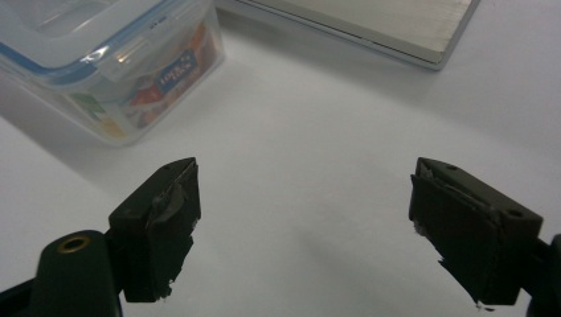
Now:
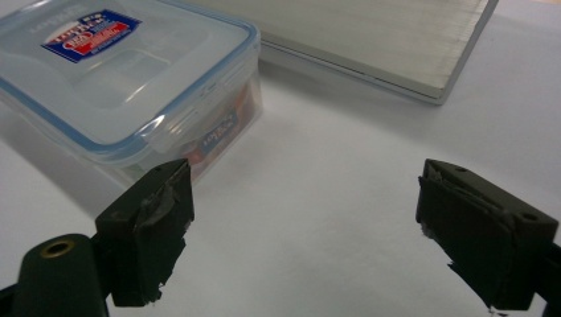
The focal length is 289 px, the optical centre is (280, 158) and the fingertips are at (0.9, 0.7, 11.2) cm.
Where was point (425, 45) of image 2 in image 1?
[425, 8]
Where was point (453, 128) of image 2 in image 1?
[451, 94]
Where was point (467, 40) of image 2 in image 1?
[469, 3]
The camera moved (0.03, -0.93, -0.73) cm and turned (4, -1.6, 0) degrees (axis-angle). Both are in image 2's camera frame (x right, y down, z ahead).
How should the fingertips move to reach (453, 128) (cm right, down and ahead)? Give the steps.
Same point in image 1: (451, 94)
Lens distortion: small
Corrected for the turn = (451, 94) rotated by (-4, 1.6, 0) degrees = (460, 114)
Shift in y = 114 - 128 = -14 px
Pixels from centre = 114 - 158 = -44 px
Depth = (focal length * move down - pixels from centre * move ahead) / shift = (289 * (-0.93) - (-44) * (-0.73)) / (-14) = (-268.77 - 32.12) / (-14) = -300.89 / (-14) = 21.5 cm
Right of the camera = (x - centre x) * depth / focal length = (453 - 280) * 21.5 / 289 = 12.9 cm
Down from the camera = (y - centre y) * depth / focal length = (128 - 158) * 21.5 / 289 = -2.2 cm
Offset = (right, down, depth) - fingertips = (12.9, -2.2, 21.5) - (0.9, 0.7, 11.2) = (12.0, -2.9, 10.3) cm
Between the fingers? no
